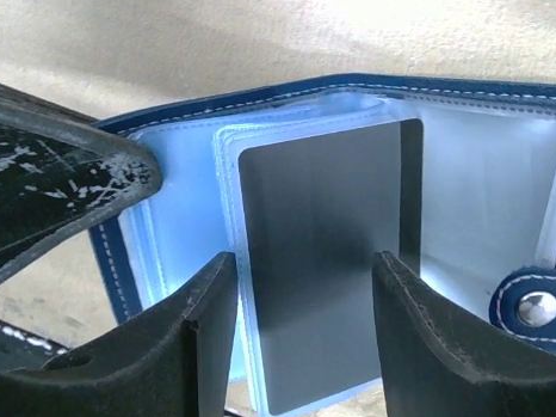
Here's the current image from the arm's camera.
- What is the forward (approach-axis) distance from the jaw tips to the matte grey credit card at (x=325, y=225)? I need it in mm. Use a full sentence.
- The forward distance from the fingertips along the tool axis to the matte grey credit card at (x=325, y=225) is 7 mm.
